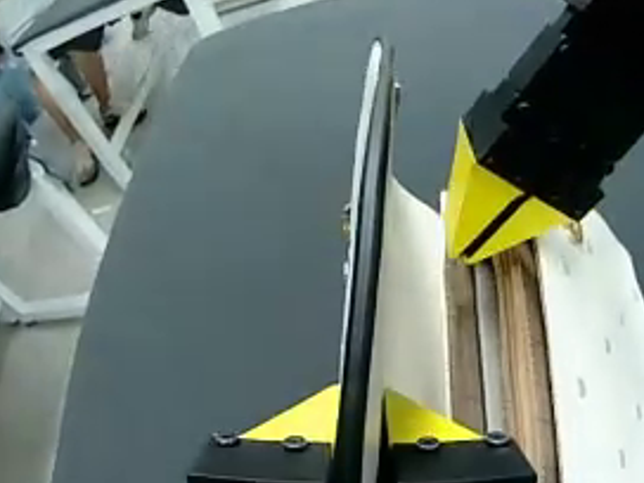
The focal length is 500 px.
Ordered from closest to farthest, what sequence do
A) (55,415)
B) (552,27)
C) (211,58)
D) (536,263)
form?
(552,27), (536,263), (211,58), (55,415)

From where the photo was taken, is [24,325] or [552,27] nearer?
[552,27]

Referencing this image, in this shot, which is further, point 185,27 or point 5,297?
point 185,27

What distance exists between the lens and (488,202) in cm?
16.0

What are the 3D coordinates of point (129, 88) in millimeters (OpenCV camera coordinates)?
(-1038, -796, 2445)

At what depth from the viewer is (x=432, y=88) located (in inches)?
19.64

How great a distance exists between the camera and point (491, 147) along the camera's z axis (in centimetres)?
14.5

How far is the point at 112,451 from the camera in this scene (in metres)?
0.354

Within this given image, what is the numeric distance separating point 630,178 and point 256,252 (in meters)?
0.325

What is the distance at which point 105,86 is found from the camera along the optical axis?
85.03 inches

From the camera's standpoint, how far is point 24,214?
6.716 feet

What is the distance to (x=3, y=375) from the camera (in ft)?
4.898

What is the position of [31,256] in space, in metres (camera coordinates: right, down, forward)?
(-1.201, 0.076, 1.827)

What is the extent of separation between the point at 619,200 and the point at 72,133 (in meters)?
2.313

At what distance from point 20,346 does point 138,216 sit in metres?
1.417

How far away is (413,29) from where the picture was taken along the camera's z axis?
0.587 metres

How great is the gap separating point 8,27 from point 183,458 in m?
1.983

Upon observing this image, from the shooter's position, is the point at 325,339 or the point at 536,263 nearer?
the point at 536,263

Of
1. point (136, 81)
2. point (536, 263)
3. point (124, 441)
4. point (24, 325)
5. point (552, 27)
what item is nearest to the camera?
point (552, 27)

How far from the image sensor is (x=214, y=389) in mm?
364

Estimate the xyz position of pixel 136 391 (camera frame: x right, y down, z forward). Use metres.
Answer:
(-0.155, 0.125, 0.383)

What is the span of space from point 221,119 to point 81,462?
413 millimetres

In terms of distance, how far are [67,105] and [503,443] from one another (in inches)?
68.48
